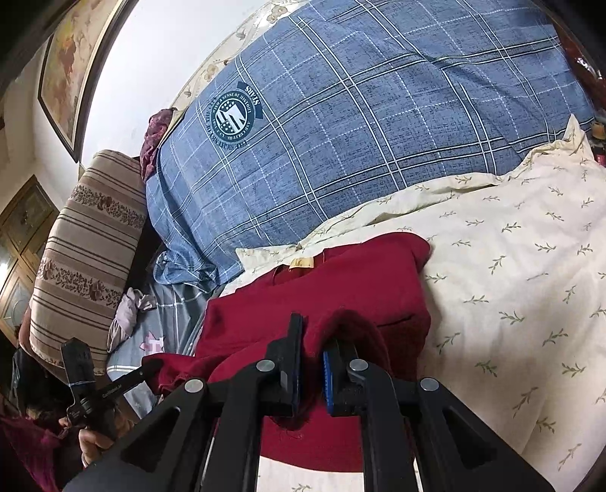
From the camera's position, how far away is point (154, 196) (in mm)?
630

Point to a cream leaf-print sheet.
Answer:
(510, 265)

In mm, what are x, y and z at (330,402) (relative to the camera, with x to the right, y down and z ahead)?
(8, 47, 65)

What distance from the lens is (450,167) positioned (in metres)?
0.292

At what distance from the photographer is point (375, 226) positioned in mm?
370

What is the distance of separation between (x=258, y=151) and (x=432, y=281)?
0.393 metres

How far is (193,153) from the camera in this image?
501 millimetres

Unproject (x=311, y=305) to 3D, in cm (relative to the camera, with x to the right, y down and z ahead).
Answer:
(0.7, 5.5, 26.0)

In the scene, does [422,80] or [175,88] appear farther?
[175,88]

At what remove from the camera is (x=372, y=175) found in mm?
360

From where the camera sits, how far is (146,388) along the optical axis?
415mm

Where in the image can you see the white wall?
[151,68]

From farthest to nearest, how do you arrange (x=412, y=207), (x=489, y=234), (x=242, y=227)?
(x=242, y=227) > (x=412, y=207) > (x=489, y=234)

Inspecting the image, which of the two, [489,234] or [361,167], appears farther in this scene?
[361,167]

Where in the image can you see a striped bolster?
(86,242)

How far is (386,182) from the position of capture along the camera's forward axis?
1.164 feet

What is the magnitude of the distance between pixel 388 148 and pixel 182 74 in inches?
31.36

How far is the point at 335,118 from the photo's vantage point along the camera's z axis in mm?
341

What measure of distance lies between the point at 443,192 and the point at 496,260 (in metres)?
0.163

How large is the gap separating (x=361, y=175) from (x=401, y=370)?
0.309 m
